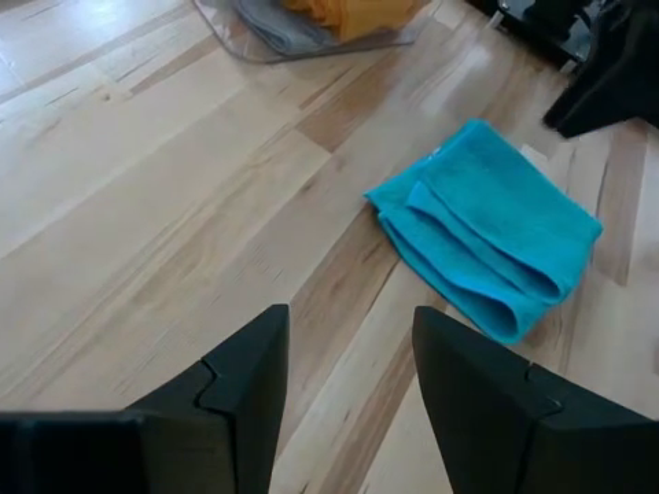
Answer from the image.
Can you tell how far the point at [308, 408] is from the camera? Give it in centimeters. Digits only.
24.3

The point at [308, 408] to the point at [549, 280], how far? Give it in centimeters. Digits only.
19.7

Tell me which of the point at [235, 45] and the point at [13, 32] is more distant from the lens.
point at [235, 45]

